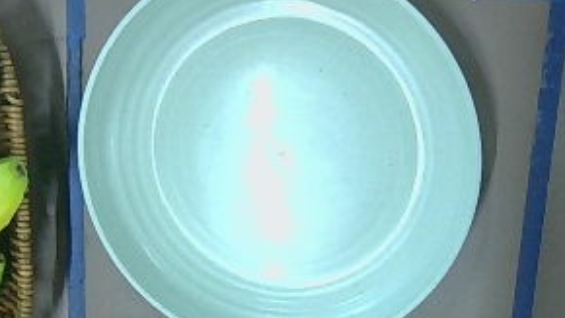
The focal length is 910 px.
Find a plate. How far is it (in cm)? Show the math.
Pixel: (279, 139)
Endpoints: (134, 7), (424, 297)
Apparent size = √((424 − 134)² + (297 − 7)²) = 410 px
Actual size ≈ 19.5 cm
Distance = focal length × actual size / apparent size = 910 × 19.5 / 410 = 43.3 cm
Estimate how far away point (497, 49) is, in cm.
43.1
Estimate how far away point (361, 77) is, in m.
0.44
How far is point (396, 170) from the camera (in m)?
0.44
